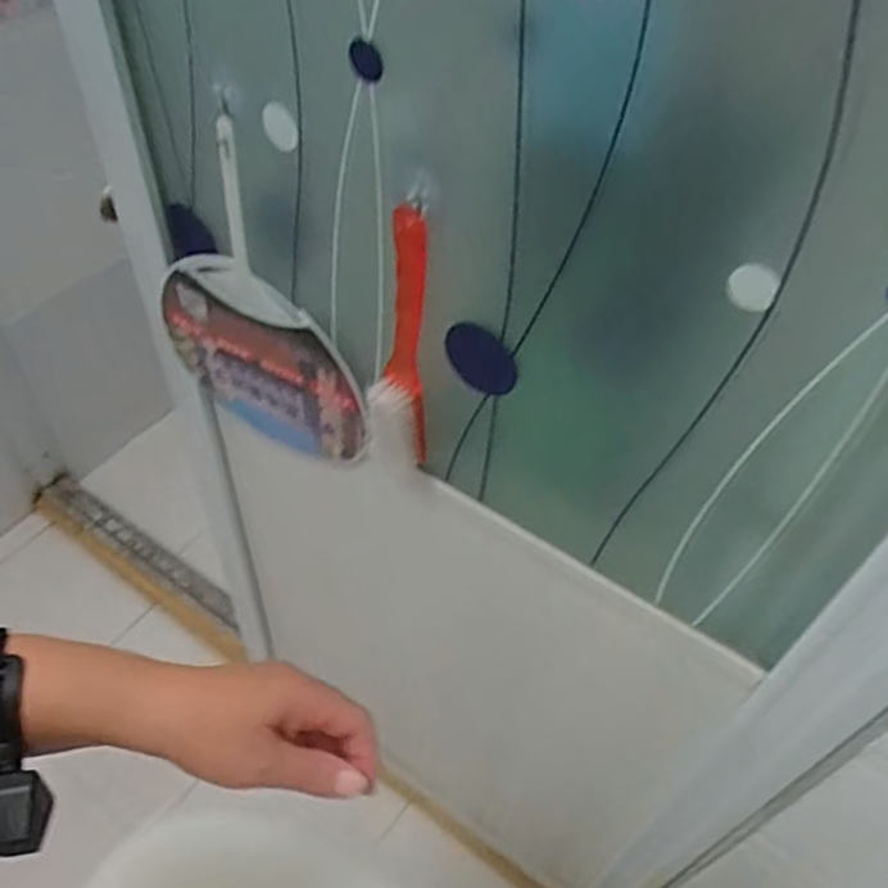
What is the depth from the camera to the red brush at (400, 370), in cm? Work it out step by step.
Opposite edges: (399, 204), (395, 467)
True span across the view ~ 18.9 cm
Apparent span = sqrt((399 - 395)**2 + (467 - 204)**2) = 263 px
Focal length ~ 810 px
Distance from the camera = focal length * true span / apparent span = 810 * 18.9 / 263 = 58.2 cm
